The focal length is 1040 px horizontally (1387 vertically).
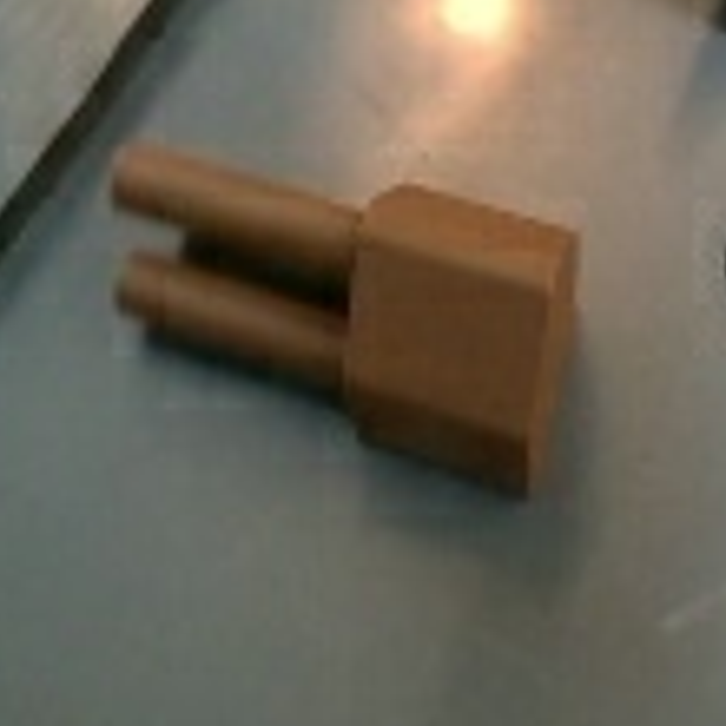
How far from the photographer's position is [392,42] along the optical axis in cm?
27.6

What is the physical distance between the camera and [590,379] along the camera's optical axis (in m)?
0.229

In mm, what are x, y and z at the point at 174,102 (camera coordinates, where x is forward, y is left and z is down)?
(279, 50, -53)

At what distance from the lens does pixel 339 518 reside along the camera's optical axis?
0.226 m

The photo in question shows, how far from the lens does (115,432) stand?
24.2 centimetres

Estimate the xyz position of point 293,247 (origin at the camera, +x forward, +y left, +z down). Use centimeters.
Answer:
(21.9, 1.4, -1.8)

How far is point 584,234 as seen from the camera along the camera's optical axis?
0.801 ft

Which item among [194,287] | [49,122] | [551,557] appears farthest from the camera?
[49,122]

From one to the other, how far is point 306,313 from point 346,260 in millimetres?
18

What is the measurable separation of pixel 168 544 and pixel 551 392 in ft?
0.279

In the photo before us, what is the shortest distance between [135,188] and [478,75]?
93 millimetres

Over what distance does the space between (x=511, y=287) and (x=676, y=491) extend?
0.170ft

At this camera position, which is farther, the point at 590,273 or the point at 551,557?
the point at 590,273

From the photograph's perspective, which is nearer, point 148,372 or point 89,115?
point 148,372

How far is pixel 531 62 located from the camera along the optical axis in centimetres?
26.7

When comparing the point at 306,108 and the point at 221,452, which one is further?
the point at 306,108

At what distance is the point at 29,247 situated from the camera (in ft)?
0.875

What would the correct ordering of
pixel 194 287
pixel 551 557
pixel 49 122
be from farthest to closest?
pixel 49 122 → pixel 194 287 → pixel 551 557

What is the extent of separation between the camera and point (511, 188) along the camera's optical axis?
252 mm

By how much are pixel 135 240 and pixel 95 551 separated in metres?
0.061

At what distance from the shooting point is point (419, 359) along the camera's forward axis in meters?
0.208

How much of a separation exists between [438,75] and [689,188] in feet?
0.227

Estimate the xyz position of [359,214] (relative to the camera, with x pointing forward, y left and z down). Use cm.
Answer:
(21.5, 0.0, -2.3)
